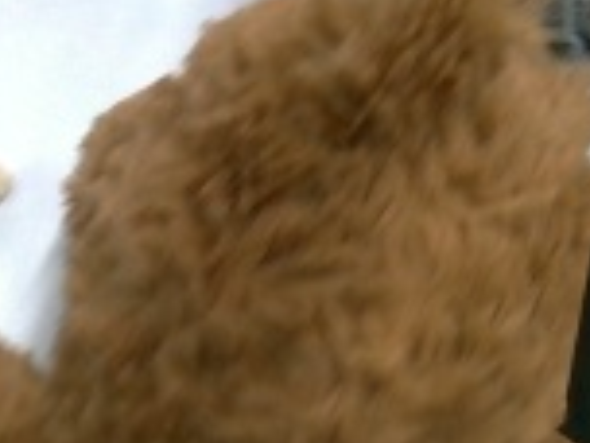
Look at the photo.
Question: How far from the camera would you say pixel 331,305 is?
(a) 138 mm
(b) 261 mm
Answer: a

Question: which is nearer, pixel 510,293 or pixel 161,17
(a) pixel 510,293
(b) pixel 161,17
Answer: a

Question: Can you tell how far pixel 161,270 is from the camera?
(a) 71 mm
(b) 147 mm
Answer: b

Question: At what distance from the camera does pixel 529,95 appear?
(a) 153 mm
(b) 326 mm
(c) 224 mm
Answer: a

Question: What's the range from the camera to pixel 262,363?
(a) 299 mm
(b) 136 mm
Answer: b

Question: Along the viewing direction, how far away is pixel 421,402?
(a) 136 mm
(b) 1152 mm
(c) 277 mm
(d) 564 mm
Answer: a

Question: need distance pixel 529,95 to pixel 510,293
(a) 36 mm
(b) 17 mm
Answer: a

